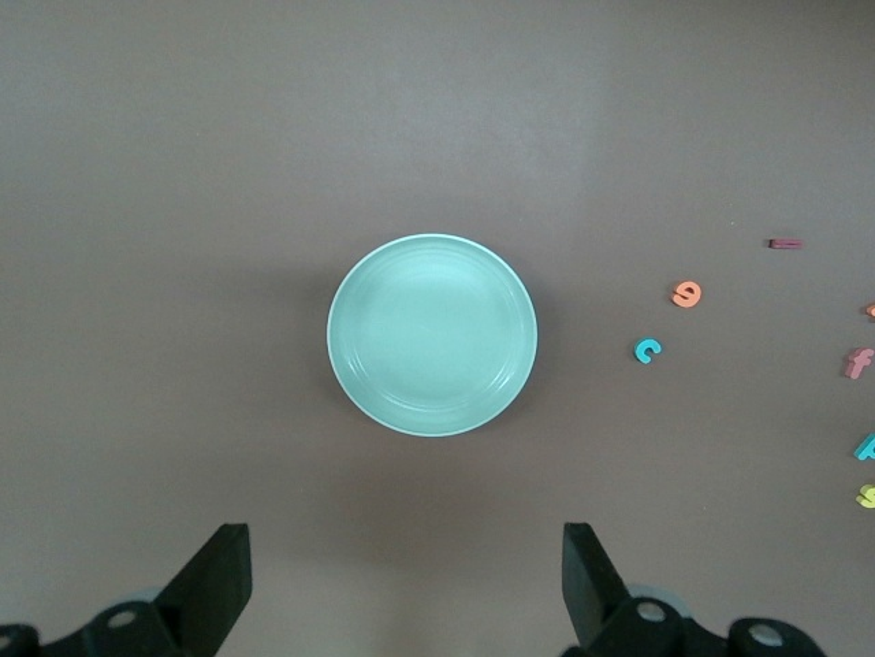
[request] Measure the sideways offset of the green plate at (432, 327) from the jaws. Give it in cm. Just the number. Use signs: + is left.
[reply] -0.1
[request] In the wrist camera, up or down from the end effector centerline, how far is the green plate, in cm? Just the number. Positive means up.
[reply] 3.8
[request] How far does the hand have to reach forward to get level with the green plate, in cm? Just the number.
[reply] 35.7
